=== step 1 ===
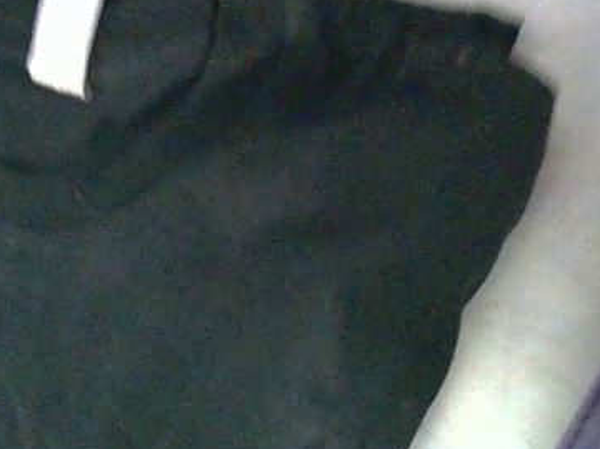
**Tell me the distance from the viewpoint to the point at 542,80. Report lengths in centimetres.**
Approximately 16.7 cm.

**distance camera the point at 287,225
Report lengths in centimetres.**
Approximately 18.3 cm.

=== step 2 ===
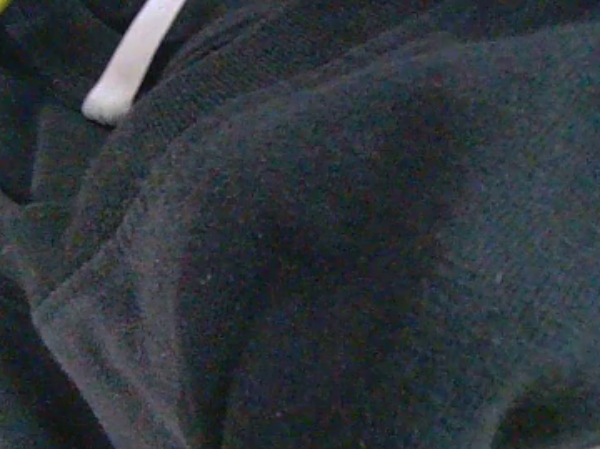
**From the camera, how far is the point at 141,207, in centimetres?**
Approximately 8.9 cm.

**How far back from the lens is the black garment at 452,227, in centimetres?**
Approximately 6.2 cm.

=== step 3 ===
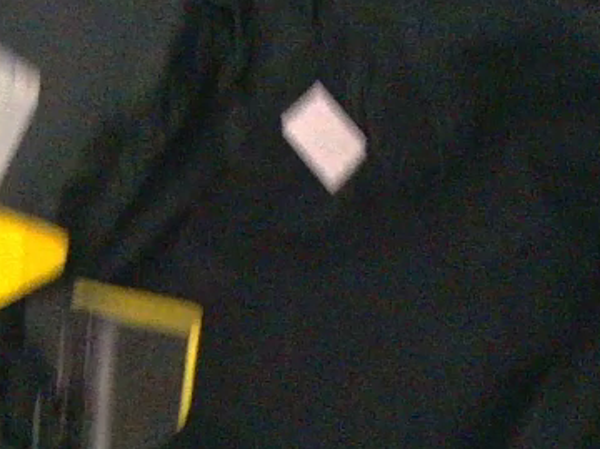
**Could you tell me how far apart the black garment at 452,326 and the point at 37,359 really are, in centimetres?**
Approximately 20.6 cm.

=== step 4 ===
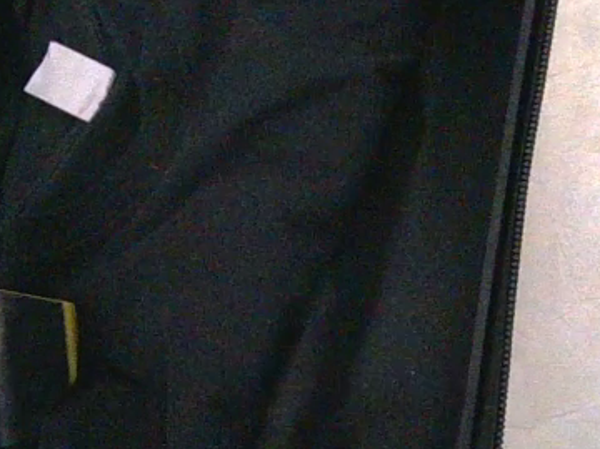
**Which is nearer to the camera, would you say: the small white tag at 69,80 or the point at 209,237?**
The point at 209,237.

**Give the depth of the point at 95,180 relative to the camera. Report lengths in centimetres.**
Approximately 33.6 cm.

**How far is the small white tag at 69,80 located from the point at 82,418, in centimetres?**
Approximately 18.5 cm.

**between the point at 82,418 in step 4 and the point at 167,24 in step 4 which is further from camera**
The point at 167,24 in step 4.

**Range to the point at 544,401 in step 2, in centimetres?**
Approximately 6.0 cm.

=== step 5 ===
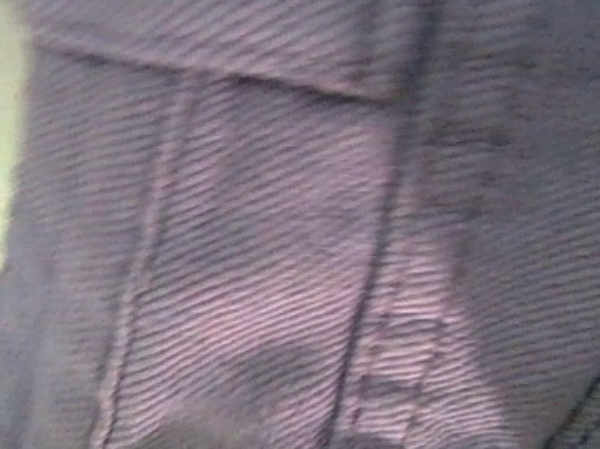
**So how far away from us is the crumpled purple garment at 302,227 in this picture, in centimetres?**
Approximately 9.0 cm.

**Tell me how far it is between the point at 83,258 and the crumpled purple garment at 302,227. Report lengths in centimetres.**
Approximately 3.2 cm.

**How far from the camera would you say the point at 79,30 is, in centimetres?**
Approximately 9.6 cm.

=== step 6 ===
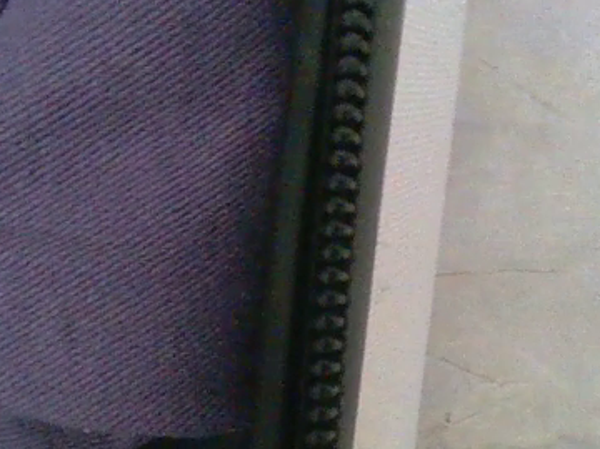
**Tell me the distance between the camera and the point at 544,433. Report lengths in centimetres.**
Approximately 14.2 cm.

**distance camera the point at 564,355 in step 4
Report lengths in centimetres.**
Approximately 25.4 cm.

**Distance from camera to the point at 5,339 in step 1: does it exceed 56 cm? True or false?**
False.

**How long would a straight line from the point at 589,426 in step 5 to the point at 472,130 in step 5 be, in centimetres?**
Approximately 4.5 cm.

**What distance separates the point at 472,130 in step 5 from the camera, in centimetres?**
Approximately 8.9 cm.

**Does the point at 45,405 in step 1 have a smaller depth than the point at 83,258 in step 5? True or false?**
False.

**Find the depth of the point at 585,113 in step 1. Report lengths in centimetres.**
Approximately 17.4 cm.

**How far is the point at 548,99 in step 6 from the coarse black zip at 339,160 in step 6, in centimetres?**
Approximately 9.9 cm.

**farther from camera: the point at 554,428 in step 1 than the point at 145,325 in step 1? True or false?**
False.

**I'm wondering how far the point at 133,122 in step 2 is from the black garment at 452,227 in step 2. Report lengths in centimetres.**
Approximately 5.8 cm.

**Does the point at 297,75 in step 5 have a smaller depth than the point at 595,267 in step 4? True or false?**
True.

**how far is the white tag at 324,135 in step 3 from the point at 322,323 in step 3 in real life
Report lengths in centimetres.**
Approximately 10.9 cm.

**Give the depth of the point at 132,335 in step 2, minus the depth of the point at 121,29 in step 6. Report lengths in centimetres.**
2.3 cm.

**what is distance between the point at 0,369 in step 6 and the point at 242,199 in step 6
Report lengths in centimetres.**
Approximately 3.8 cm.

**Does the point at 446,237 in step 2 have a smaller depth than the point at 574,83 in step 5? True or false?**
True.

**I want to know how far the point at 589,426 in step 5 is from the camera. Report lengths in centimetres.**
Approximately 9.3 cm.

